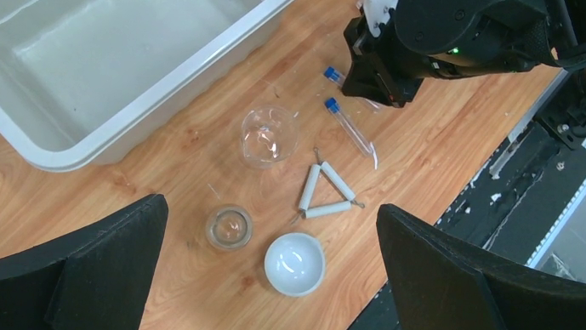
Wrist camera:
Is the gripper going to be short of the white bin at pixel (81, 41) even after moving 10 centimeters in the direction it points? True or false?
True
Where is the white bin at pixel (81, 41) left-right relative to the gripper fingers, and how far?
Left: 21.9 centimeters
